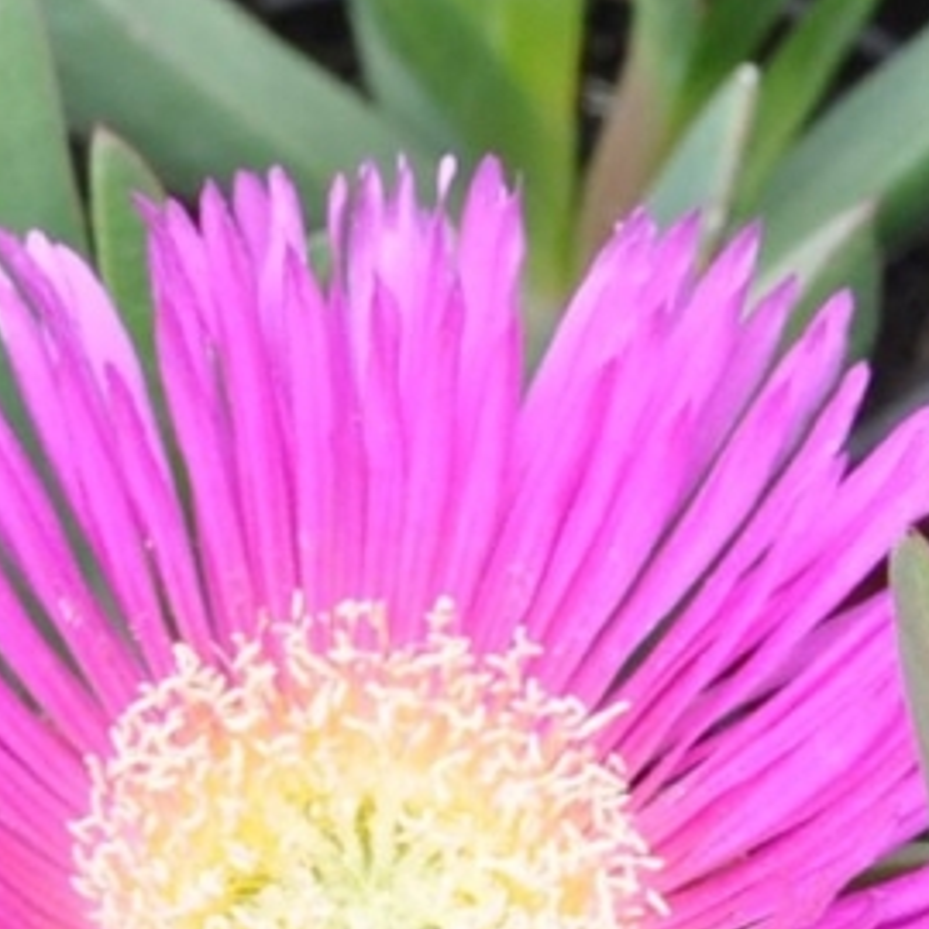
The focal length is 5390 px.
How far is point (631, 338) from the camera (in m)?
0.319
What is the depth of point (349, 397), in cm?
32.4
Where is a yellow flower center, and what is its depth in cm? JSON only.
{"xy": [356, 865], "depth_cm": 35.4}
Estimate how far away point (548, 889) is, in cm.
34.5
